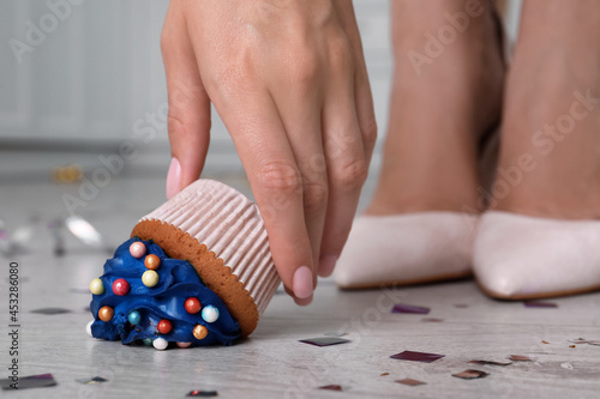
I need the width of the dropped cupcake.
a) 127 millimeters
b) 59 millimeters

b

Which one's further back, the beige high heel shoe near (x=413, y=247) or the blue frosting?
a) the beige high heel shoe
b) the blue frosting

a

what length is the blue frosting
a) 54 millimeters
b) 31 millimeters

a

